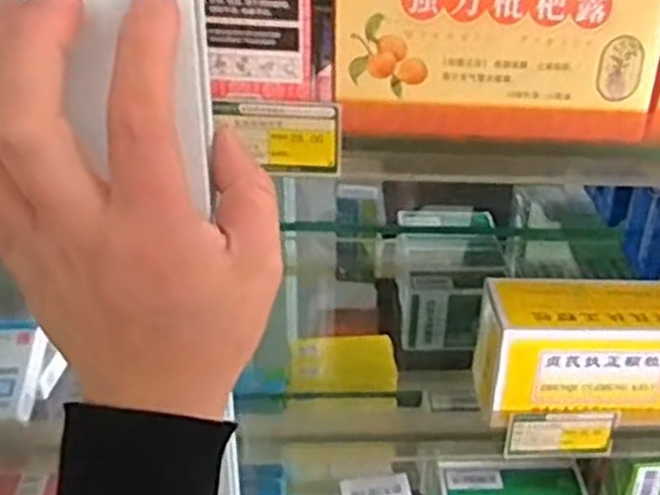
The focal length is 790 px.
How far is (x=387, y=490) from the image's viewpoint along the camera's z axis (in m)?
0.572

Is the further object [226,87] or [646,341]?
[646,341]

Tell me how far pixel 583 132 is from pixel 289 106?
15.1cm

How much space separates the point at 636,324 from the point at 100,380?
32.6 centimetres

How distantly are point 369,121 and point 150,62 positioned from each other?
0.157 metres

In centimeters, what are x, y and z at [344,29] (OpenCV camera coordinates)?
(0.8, -10.2, 38.0)

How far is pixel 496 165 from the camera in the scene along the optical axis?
16.69 inches

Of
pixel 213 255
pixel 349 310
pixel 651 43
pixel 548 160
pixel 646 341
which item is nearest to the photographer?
pixel 213 255

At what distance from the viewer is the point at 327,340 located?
3.626 ft

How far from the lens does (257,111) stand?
0.397 metres

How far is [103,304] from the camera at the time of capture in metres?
0.290

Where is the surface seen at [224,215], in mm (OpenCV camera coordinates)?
(-40, -12, 317)

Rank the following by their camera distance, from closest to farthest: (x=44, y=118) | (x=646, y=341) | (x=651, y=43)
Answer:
(x=44, y=118) < (x=651, y=43) < (x=646, y=341)

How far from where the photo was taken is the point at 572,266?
3.025 ft

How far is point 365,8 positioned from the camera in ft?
1.228

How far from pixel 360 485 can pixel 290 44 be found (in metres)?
0.332

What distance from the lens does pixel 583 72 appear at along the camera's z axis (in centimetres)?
38.4

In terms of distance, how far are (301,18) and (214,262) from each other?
141 mm

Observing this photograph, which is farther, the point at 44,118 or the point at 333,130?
the point at 333,130

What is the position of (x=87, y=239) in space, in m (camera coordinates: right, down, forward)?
(-0.081, -0.002, 0.281)

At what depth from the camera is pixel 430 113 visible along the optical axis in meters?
0.401

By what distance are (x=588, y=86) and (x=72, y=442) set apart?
28.4 centimetres
